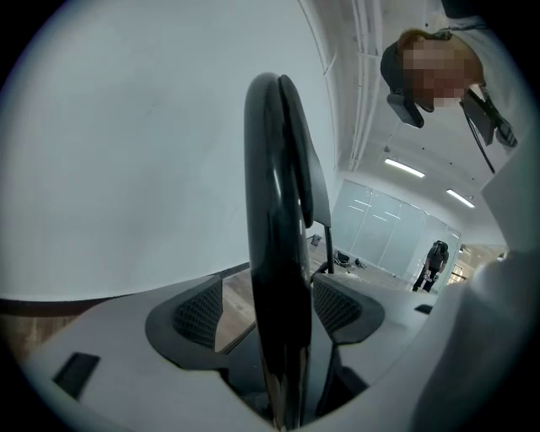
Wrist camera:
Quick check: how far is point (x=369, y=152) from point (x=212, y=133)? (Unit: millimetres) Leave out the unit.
5128
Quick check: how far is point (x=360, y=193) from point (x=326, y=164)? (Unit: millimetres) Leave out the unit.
2657
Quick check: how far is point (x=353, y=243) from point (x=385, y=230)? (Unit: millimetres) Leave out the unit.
1142
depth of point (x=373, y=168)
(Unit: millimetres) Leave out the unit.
3513
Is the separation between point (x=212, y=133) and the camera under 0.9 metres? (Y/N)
Y.
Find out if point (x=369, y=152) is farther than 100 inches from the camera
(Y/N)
Y.
